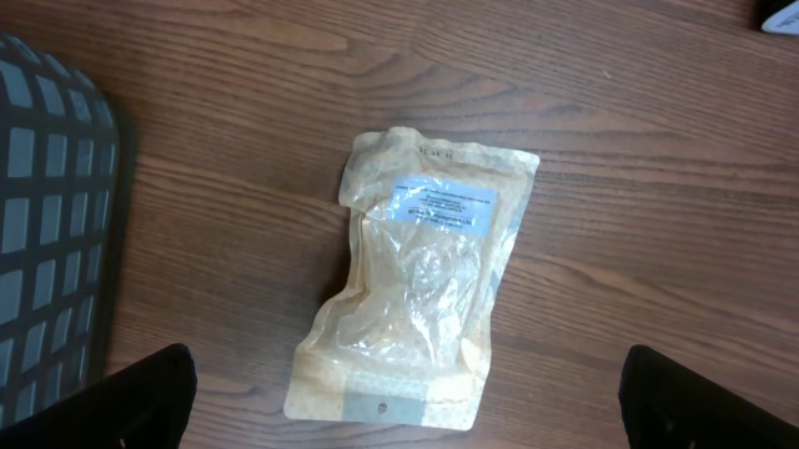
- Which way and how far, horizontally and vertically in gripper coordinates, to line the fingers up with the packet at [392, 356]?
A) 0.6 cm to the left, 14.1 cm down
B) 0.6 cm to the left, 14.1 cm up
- A) 0.6 cm to the left, 14.1 cm down
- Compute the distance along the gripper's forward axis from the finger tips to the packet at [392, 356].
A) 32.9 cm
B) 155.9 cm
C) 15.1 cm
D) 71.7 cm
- C) 15.1 cm
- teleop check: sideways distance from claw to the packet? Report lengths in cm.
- 0.6 cm to the left.
